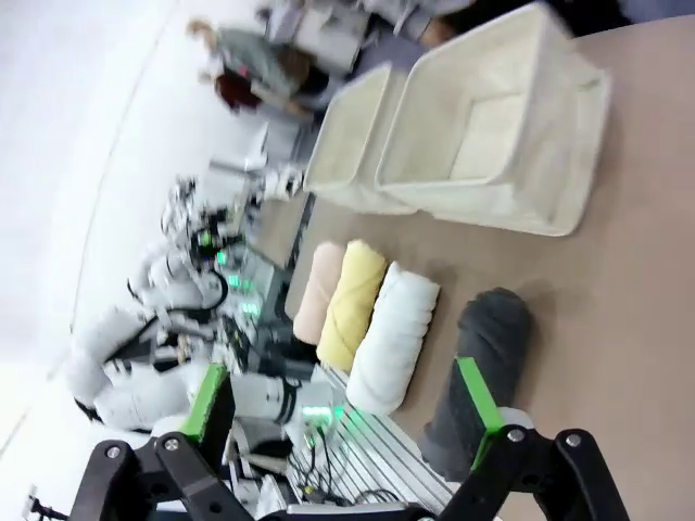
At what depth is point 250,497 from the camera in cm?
116.0

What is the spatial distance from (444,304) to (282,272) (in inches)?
63.46

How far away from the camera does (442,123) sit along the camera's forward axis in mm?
581

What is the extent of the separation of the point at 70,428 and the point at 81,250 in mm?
2195

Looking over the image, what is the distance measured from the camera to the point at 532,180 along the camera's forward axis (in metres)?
0.34

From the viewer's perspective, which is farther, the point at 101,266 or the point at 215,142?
the point at 215,142

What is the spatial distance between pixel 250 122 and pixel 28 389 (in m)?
4.32

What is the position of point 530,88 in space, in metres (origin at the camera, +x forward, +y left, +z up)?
(0.305, -0.164, 0.162)

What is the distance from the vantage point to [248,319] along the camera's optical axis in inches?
86.07

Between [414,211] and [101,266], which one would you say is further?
[101,266]

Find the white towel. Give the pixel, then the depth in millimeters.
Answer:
(397, 333), 529 millimeters

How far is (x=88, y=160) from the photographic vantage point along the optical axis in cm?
403.3

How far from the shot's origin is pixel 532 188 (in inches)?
13.57

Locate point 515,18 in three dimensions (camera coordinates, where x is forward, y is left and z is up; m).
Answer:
(0.351, -0.186, 0.279)

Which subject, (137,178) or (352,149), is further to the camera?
(137,178)

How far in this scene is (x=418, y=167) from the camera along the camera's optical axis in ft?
1.92

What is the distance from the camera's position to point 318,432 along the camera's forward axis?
99.1 centimetres

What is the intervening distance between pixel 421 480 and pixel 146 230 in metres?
4.73

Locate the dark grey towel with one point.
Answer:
(483, 368)
